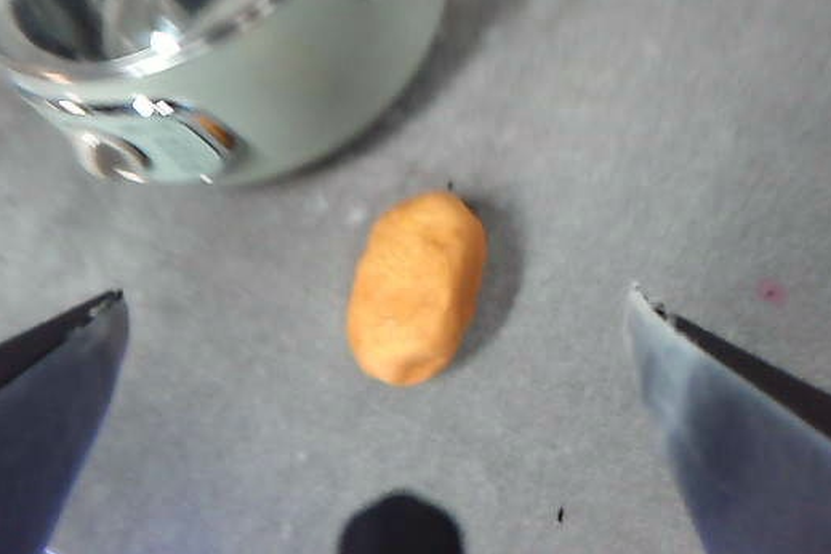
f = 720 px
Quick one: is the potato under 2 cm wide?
No

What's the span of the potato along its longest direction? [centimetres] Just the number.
9

